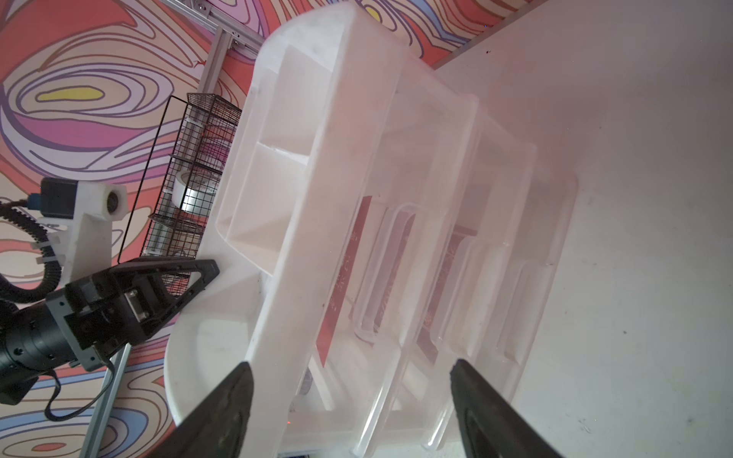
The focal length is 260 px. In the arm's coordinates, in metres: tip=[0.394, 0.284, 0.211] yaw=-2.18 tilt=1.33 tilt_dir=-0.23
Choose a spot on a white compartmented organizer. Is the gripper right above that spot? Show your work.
White compartmented organizer: pixel (352, 148)
Spot straight below the gripper: (587, 409)
Offset right in the image ≈ 0.033 m (measured parallel to the ground, though from here the point appears left of the landing spot)
Offset up in the image ≈ 0.074 m
Image right, in the arm's axes = (cos(yaw), sin(yaw)) = (cos(-2.18), sin(-2.18)) = (-0.572, -0.820)
Image up, in the arm's axes = (-sin(yaw), cos(yaw)) = (0.820, -0.572)
Move = offset right × image right + offset up × image up = 0.033 × (-0.572, -0.820) + 0.074 × (0.820, -0.572) = (0.042, -0.069) m
Target = tip + move = (0.394, 0.284) + (0.042, -0.069) = (0.436, 0.215) m
Distance to move = √(0.042² + (-0.069)²) = 0.081 m
Lined up (within 0.02 m)? 0.081 ≥ 0.02, so no
